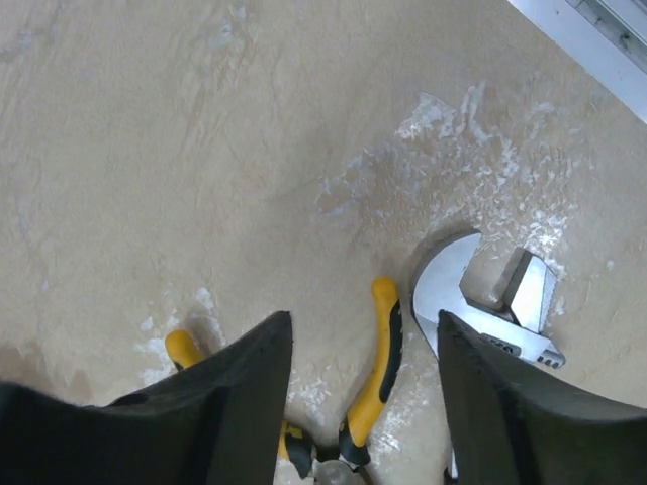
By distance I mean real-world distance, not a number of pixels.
Point (588, 351) and point (270, 334) sit about 167 mm from each other.
Looking at point (448, 243) and point (270, 334), what sits nearer the lens is point (270, 334).
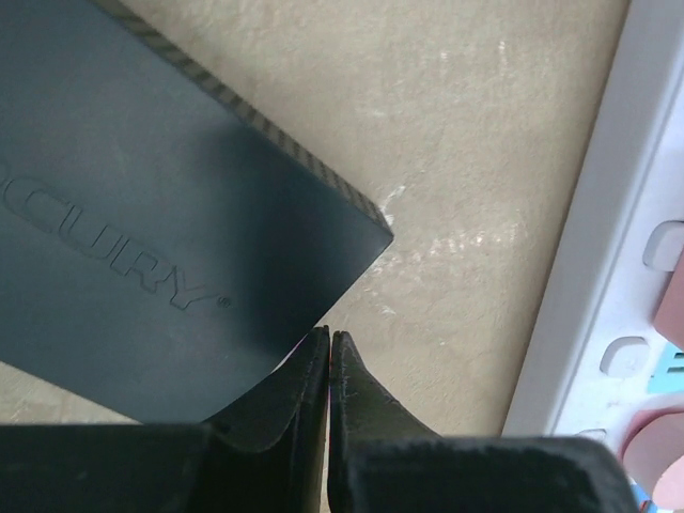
Point (125, 254) and point (591, 405) sit about 162 mm from each other.
Looking at point (432, 413) and point (157, 293), what sits nearer the lens is point (157, 293).
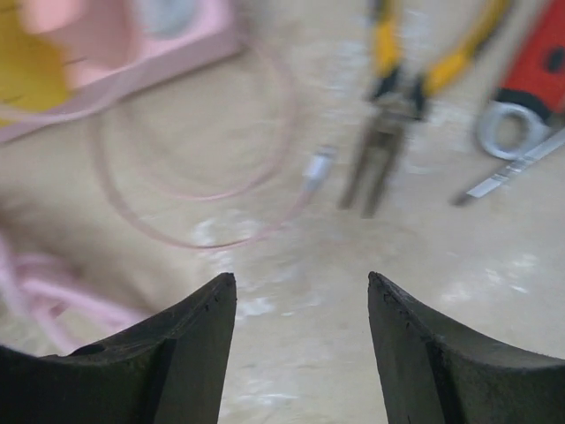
Point (73, 259) and point (449, 289) sit about 260 mm from each other.
